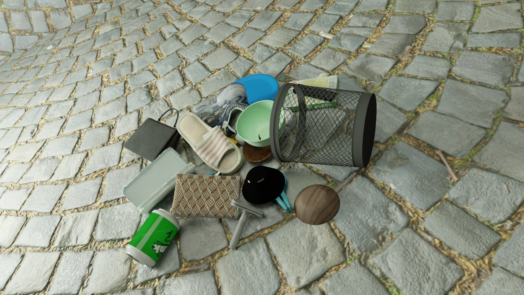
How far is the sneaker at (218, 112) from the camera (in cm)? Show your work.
Edge pixels: (234, 83), (211, 127)
Real size parallel to the image plane ≈ 16.3 cm
Apparent size = √((234 − 211)² + (127 − 83)²) = 50 px
Focal length ≈ 380 px
Distance = focal length × real size / apparent size = 380 × 16.3 / 50 = 123.9 cm
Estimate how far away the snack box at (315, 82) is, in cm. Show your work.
Edge pixels: (287, 94), (337, 88)
Real size parallel to the image plane ≈ 16.6 cm
Apparent size = √((337 − 287)² + (94 − 88)²) = 50 px
Distance = focal length × real size / apparent size = 380 × 16.6 / 50 = 126.2 cm
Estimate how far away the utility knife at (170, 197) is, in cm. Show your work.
Edge pixels: (157, 207), (209, 173)
Real size parallel to the image plane ≈ 18.8 cm
Apparent size = √((209 − 157)² + (207 − 173)²) = 62 px
Distance = focal length × real size / apparent size = 380 × 18.8 / 62 = 115.2 cm
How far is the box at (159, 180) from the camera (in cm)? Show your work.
Edge pixels: (132, 202), (182, 158)
Real size parallel to the image plane ≈ 19.9 cm
Apparent size = √((182 − 132)² + (202 − 158)²) = 67 px
Distance = focal length × real size / apparent size = 380 × 19.9 / 67 = 112.9 cm
